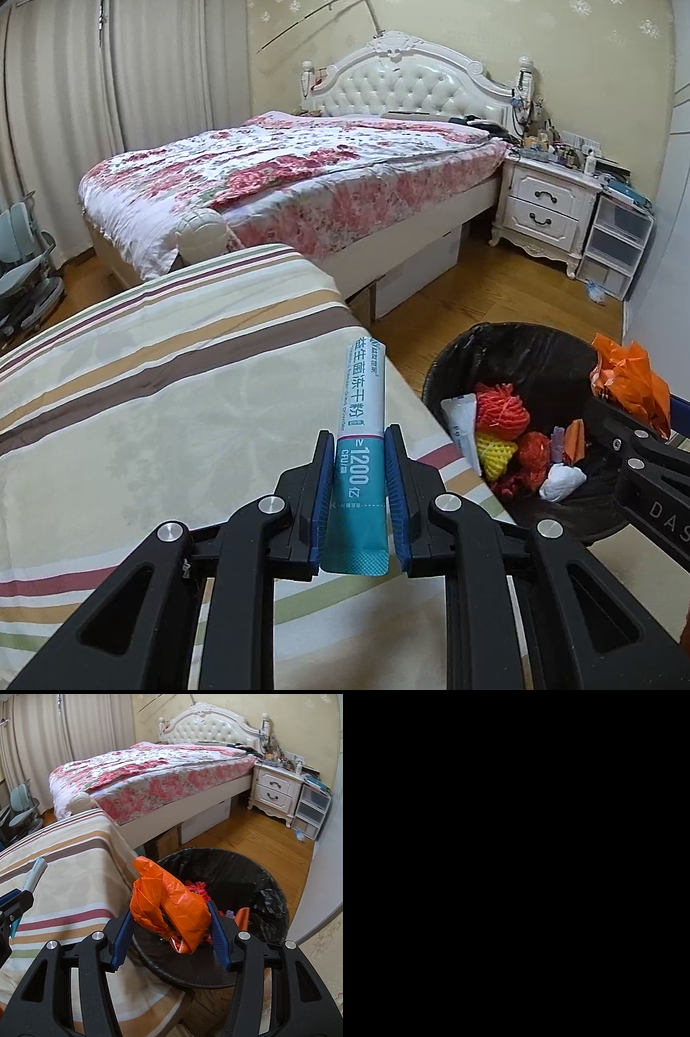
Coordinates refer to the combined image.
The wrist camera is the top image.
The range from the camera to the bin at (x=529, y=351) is 36.8 centimetres.
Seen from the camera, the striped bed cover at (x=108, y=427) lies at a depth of 19.4 centimetres.
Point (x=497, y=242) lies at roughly 170.3 centimetres from the camera.
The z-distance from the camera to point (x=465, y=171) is 116.9 centimetres.
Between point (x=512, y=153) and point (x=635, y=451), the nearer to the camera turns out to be point (x=635, y=451).
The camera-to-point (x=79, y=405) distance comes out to 21.0 centimetres.
